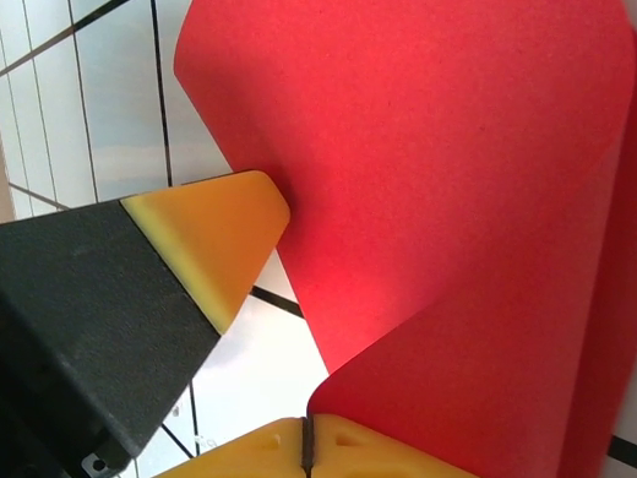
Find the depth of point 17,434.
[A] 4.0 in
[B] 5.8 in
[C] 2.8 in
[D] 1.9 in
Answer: A
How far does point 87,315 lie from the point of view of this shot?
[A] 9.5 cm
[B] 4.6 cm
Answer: A
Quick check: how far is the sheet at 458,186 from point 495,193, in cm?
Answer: 0.7 cm
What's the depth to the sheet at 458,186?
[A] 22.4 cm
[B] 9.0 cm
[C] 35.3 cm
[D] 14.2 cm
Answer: B
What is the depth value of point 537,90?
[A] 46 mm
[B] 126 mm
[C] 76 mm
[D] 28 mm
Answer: C
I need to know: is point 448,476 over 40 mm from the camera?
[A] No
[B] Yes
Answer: B
